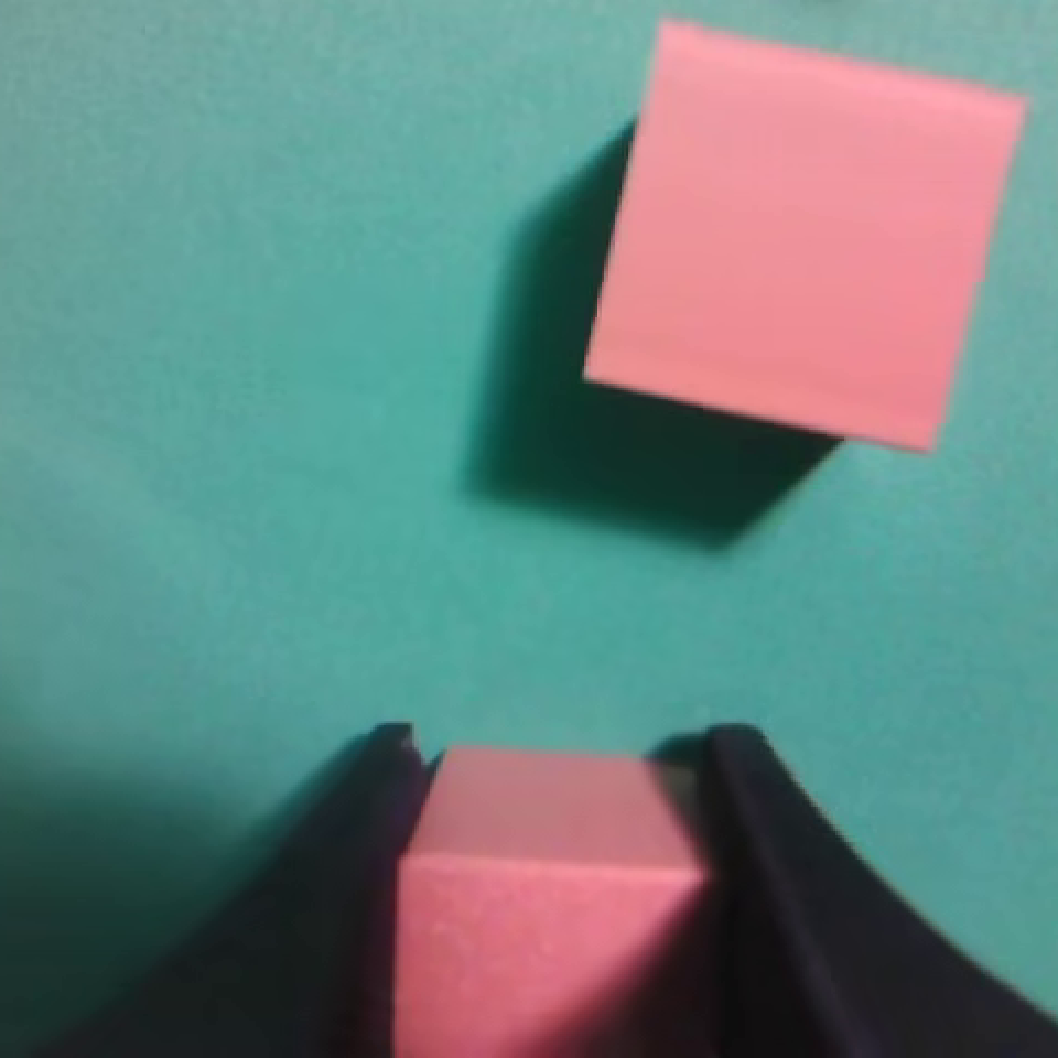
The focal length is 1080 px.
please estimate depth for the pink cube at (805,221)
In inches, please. about 3.5 in
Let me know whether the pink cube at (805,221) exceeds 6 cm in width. no
